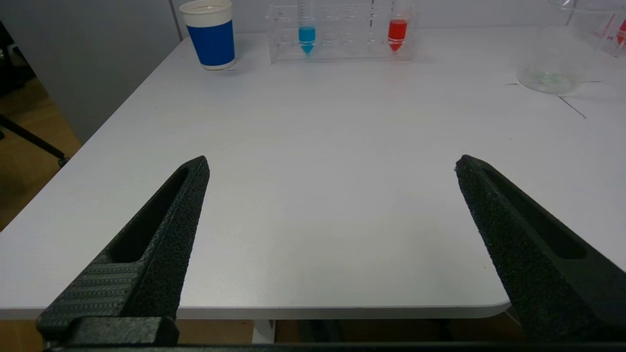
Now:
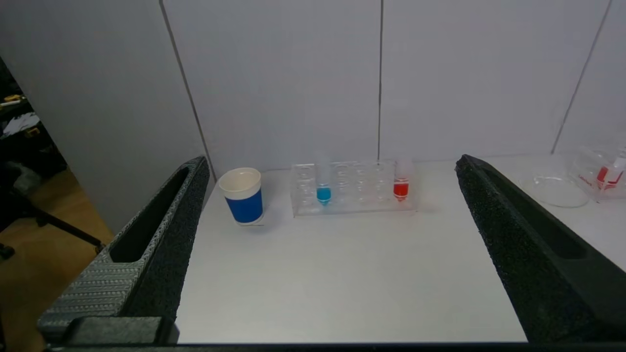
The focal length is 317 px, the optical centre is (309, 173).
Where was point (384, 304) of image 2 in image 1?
[373, 126]
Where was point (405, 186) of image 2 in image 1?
[403, 25]
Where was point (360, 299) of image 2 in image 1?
[344, 122]
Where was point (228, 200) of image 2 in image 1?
[190, 30]
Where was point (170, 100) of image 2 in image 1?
out of view
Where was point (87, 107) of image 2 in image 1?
out of view
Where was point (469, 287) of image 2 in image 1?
[471, 114]
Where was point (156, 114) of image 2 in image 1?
out of view
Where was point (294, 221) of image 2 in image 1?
[271, 66]
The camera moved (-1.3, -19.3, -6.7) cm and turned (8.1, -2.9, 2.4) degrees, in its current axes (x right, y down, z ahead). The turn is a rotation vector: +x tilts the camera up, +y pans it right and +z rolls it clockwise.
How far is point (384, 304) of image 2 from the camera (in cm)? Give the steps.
Match in image 1: (373, 126)
Lens distortion: small
Corrected for the turn = (373, 126) rotated by (-8.1, 2.9, -2.4) degrees = (388, 168)
Parallax in y = 168 - 304 = -136 px
Pixels from centre = 168 - 173 = -5 px
Depth = (focal length * move down - pixels from centre * move ahead) / parallax = (317 * (-19.3) - (-5) * (-6.7)) / (-136) = (-6118.1 - 33.5) / (-136) = -6151.6 / (-136) = 45.2 cm
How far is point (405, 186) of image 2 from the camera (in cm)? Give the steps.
Match in image 1: (403, 25)
Lens distortion: small
Corrected for the turn = (403, 25) rotated by (-8.1, 2.9, -2.4) degrees = (410, 71)
Parallax in y = 71 - 186 = -115 px
Pixels from centre = 71 - 173 = -102 px
Depth = (focal length * move down - pixels from centre * move ahead) / parallax = (317 * (-19.3) - (-102) * (-6.7)) / (-115) = (-6118.1 - 683.4) / (-115) = -6801.5 / (-115) = 59.1 cm
